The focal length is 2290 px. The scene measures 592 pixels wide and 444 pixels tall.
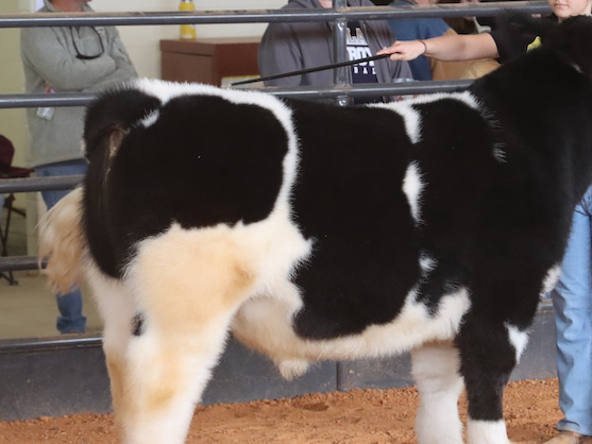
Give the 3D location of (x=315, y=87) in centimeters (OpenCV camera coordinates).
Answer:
(9, -61, 1042)

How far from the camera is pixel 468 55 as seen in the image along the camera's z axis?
876 cm

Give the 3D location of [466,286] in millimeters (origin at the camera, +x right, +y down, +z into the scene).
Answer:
(557, 211, 7506)

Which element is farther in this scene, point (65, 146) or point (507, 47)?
point (65, 146)

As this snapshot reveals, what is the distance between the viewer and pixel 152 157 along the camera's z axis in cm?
693

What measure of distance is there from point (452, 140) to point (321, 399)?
11.1 ft

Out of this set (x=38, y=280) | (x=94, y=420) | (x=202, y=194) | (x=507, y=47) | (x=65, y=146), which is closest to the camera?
(x=202, y=194)

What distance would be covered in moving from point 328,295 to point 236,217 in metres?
0.46

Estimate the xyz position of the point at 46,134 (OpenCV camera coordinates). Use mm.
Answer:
(-1321, -464, 12185)

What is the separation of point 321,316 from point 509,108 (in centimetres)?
107

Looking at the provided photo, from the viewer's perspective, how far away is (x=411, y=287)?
7.34m

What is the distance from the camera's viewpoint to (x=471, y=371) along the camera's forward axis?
7694 mm

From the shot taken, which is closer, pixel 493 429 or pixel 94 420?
pixel 493 429

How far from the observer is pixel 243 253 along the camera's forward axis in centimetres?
695

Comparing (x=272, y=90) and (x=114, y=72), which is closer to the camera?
(x=272, y=90)

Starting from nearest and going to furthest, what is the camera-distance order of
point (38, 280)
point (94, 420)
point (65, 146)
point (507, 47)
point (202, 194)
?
point (202, 194) → point (507, 47) → point (94, 420) → point (65, 146) → point (38, 280)

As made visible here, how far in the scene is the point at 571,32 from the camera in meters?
7.77

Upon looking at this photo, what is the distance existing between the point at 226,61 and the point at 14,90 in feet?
6.96

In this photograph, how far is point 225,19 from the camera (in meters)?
10.1

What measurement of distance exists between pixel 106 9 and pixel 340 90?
8.57 m

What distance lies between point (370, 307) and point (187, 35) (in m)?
12.5

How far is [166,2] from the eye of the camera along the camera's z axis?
19.3 meters

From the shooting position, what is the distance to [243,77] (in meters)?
18.4
